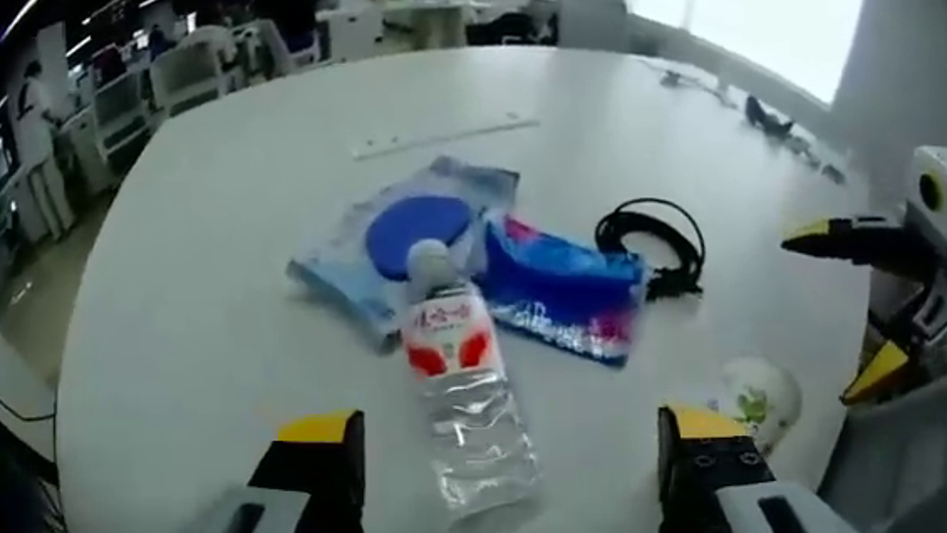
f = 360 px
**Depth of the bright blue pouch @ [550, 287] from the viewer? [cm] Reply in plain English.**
The z-distance from the camera to the bright blue pouch @ [550, 287] is 26.1 cm.

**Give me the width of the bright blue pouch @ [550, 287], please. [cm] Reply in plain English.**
The bright blue pouch @ [550, 287] measures 12.2 cm across.

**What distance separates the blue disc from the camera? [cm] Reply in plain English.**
The camera depth at the blue disc is 30.8 cm.

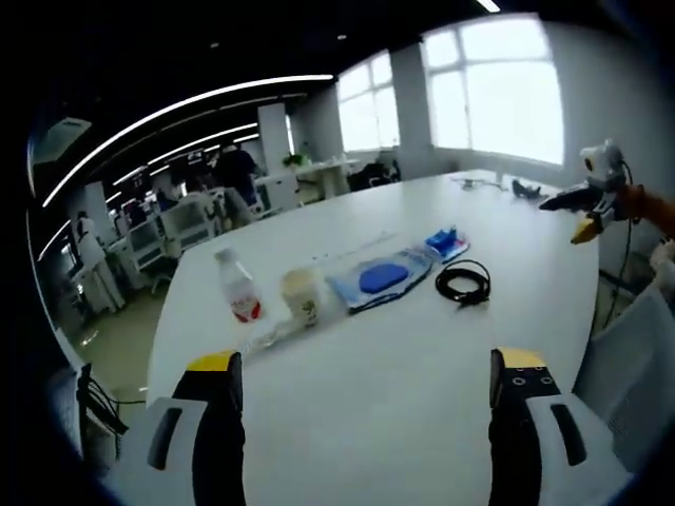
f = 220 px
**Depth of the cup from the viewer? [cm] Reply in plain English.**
The z-distance from the camera to the cup is 34.3 cm.

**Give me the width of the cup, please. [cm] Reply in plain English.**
The cup measures 5.2 cm across.

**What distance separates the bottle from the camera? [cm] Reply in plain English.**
The camera depth at the bottle is 27.3 cm.

